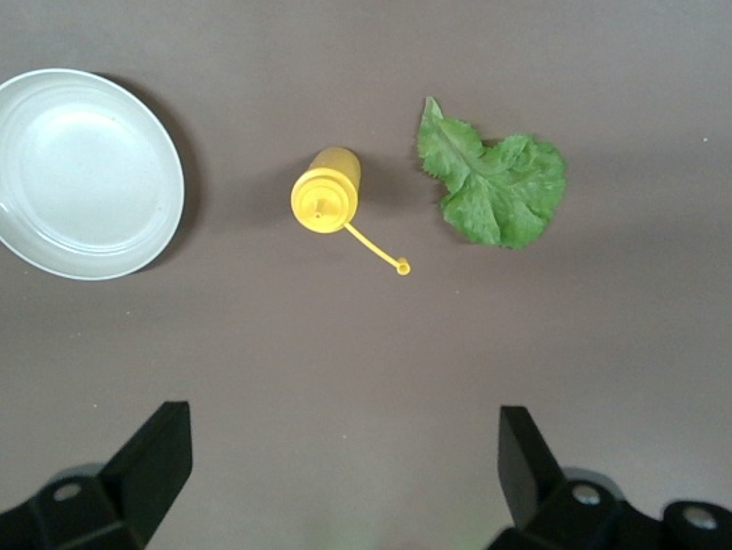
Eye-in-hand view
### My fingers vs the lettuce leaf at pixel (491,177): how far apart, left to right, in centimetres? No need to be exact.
Right by 12 centimetres

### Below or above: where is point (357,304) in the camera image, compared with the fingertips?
Above

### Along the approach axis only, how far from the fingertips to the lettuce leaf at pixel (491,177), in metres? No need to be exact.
0.35 metres

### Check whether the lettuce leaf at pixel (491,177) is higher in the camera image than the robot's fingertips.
Yes

